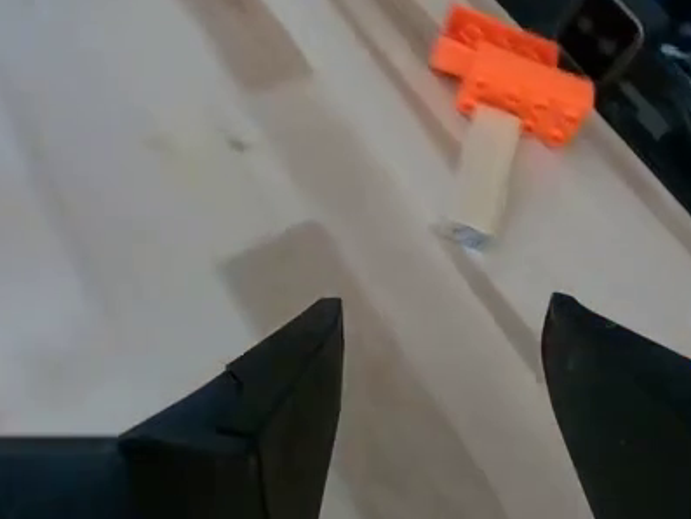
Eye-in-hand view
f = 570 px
Prompt: Any idea how wide the bar is? Give it in centimetres. Number only.
Response: 2.5

Prompt: How far are the block near (x=512, y=70) and the bar near (x=484, y=185) from each other? Give it in centimetres. Number only.
Response: 6.4

Prompt: In this picture, how far from the camera is the block? Give it in centimetres. Number only.
Response: 28.5

